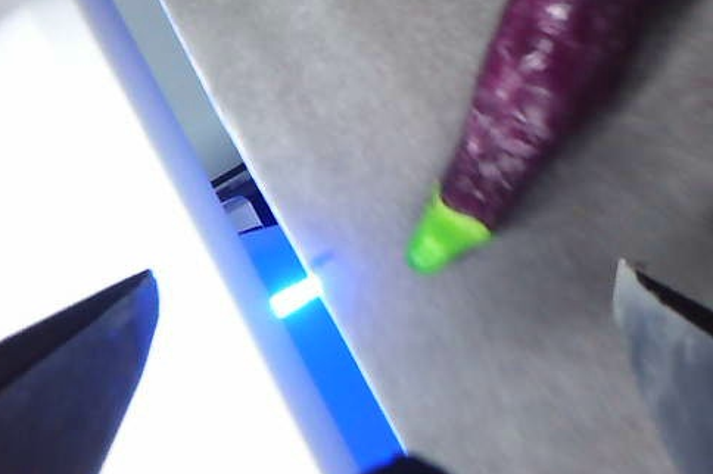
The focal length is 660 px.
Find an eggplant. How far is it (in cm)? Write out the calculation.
Position in the image: (576, 27)
Edges: (504, 12), (622, 58)
Apparent size = sqrt((622 - 504)^2 + (58 - 12)^2) = 127 px
Real size ≈ 3.2 cm
Distance = focal length * real size / apparent size = 660 * 3.2 / 127 = 16.6 cm
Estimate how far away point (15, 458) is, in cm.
8.5
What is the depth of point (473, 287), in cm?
20.5
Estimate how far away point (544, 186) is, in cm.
19.7
